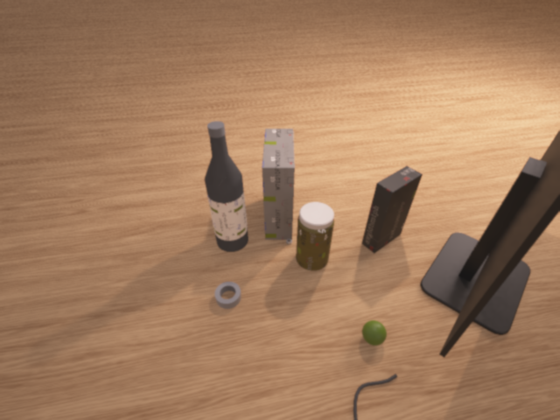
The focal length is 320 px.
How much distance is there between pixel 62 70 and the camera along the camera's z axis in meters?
1.631

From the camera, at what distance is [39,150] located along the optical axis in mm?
1076

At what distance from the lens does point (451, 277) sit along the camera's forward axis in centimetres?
68.2

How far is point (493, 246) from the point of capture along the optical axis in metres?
0.599

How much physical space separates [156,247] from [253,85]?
3.265 feet

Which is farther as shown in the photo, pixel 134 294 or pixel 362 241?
pixel 362 241

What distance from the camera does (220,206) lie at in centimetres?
65.3

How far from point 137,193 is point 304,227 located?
53.1cm

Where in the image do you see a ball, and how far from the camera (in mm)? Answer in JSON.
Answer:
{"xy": [374, 332], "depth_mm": 561}

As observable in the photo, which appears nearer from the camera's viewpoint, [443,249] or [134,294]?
[134,294]

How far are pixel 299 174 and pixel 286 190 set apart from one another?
310 mm

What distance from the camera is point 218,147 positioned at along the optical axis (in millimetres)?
587

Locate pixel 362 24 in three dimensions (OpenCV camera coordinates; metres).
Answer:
(0.589, -1.319, 2.305)

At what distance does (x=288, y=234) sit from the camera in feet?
2.506

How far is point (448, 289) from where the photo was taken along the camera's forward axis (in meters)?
0.662

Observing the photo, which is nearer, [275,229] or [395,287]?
[395,287]

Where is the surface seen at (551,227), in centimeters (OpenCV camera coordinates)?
(67.8, 4.3, 80.7)

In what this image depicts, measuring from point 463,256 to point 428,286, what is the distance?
0.131 metres

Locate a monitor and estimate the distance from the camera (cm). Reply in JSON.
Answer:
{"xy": [458, 246], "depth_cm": 74.8}

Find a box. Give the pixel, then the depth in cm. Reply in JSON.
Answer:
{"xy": [390, 207], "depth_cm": 65.6}
